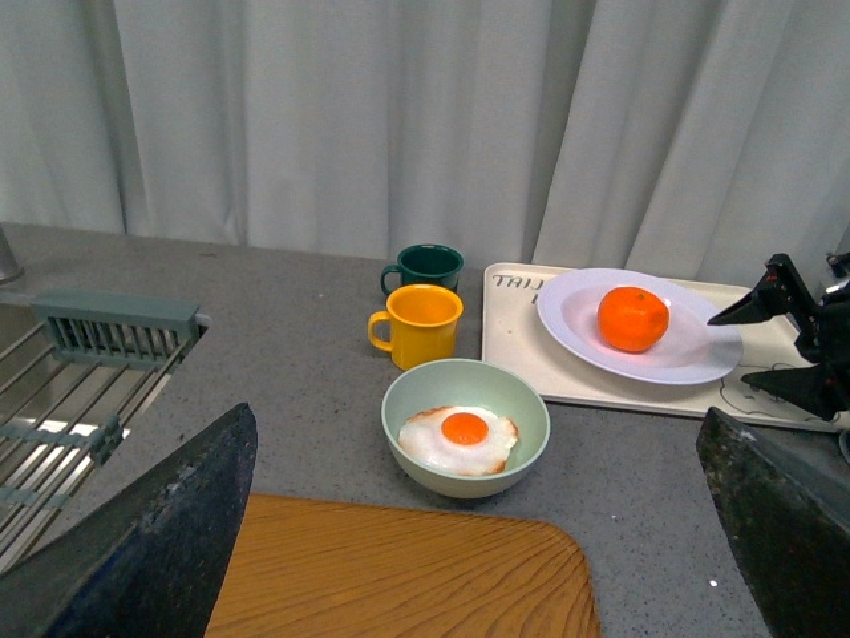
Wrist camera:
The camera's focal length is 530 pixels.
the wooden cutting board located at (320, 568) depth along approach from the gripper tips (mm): 148
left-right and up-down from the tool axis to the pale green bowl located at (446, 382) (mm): 11 right, 218 down
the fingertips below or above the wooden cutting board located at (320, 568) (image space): above
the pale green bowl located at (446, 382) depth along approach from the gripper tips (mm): 314
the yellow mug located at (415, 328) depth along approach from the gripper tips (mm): 367
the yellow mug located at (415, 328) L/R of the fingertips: left
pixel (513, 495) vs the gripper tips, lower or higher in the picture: lower
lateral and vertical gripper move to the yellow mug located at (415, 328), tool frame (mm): 18 left, 193 down
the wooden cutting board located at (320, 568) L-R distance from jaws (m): 0.080 left
